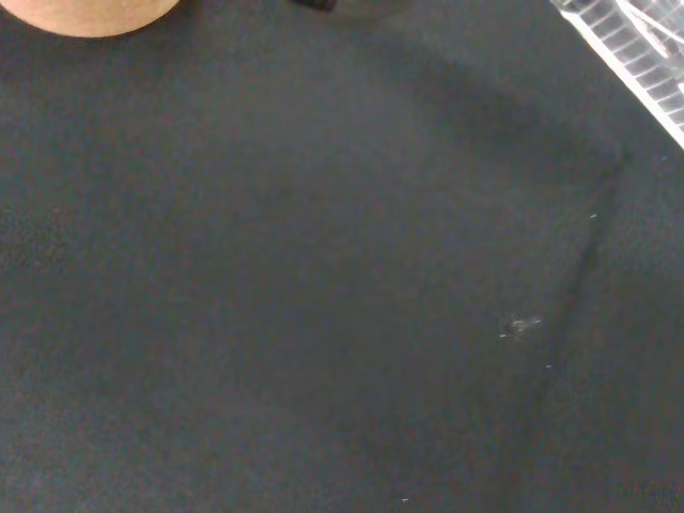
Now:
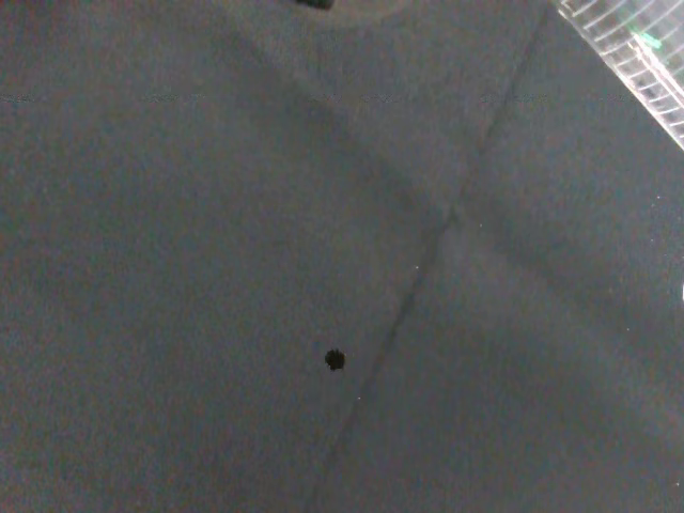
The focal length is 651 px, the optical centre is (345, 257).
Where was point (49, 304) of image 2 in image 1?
[218, 298]
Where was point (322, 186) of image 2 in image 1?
[468, 146]
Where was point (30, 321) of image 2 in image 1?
[203, 316]
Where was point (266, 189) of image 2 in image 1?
[409, 159]
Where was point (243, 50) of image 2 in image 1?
[364, 28]
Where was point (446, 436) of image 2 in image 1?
[665, 401]
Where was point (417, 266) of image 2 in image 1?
[592, 215]
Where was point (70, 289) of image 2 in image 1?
[234, 282]
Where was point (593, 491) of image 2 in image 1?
out of view
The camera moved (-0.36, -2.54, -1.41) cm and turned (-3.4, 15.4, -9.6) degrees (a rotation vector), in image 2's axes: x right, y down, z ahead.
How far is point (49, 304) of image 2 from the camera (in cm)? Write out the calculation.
Same point in image 1: (218, 298)
Lens distortion: small
With the camera's turn undone = (218, 298) rotated by (3.4, -15.4, 9.6) degrees = (20, 222)
Disparity in y = 222 - 304 = -82 px
Pixels from centre = 222 - 257 = -35 px
Depth = (focal length · move down - pixels from centre · move ahead) / disparity = (651 · (-2.54) - (-35) · (-1.41)) / (-82) = (-1653.54 - 49.35) / (-82) = -1702.89 / (-82) = 20.8 cm
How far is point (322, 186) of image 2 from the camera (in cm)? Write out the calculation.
Same point in image 1: (468, 146)
Lens distortion: small
With the camera's turn undone = (468, 146) rotated by (3.4, -15.4, 9.6) degrees = (313, 116)
Disparity in y = 116 - 186 = -70 px
Pixels from centre = 116 - 257 = -141 px
Depth = (focal length · move down - pixels from centre · move ahead) / disparity = (651 · (-2.54) - (-141) · (-1.41)) / (-70) = (-1653.54 - 198.81) / (-70) = -1852.35 / (-70) = 26.5 cm
